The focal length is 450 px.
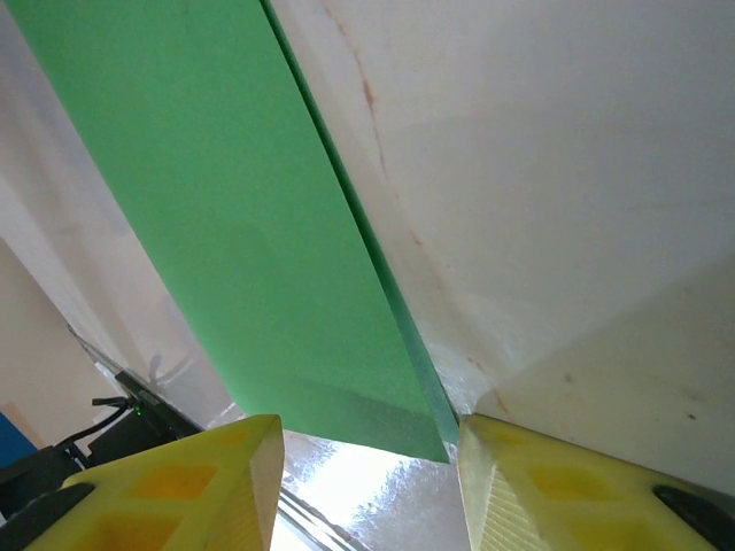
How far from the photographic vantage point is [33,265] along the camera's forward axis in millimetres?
508

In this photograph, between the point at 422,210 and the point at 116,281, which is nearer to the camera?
the point at 422,210

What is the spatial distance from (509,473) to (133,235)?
0.16m

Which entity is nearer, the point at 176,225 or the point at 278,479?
the point at 278,479

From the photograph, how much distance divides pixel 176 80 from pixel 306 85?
0.04m

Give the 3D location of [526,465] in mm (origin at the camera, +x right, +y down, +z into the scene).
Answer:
(25, 30, 70)

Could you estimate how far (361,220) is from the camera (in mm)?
78

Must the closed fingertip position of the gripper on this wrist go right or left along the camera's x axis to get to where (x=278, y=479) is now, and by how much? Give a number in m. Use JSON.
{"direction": "left", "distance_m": 0.019}

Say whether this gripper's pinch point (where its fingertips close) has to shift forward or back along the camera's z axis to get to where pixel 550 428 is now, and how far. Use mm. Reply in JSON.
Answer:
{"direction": "back", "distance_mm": 18}

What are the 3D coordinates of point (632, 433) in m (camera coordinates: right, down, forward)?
(0.039, 0.023, 0.065)

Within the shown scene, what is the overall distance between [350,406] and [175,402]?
11.40 inches

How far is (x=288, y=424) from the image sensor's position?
16.7 centimetres

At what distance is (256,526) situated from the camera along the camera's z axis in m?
0.07

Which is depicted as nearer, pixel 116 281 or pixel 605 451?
pixel 605 451

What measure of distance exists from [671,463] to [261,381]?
0.13 metres

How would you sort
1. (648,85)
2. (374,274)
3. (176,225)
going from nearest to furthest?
(648,85) < (374,274) < (176,225)

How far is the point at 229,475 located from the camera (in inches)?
2.63

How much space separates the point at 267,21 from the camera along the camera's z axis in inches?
2.58

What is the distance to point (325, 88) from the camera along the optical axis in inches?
2.60

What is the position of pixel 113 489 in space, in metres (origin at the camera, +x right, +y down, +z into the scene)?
(-0.036, 0.030, 0.063)

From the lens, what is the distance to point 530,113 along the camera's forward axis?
4.9 cm

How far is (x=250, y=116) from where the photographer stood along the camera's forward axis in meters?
0.08

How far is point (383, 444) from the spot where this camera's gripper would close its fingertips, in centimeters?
3.3

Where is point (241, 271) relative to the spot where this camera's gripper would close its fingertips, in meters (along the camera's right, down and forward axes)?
(-0.034, -0.035, 0.026)

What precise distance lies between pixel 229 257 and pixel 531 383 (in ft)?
0.27

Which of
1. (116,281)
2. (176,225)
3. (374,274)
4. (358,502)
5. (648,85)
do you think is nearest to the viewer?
(648,85)
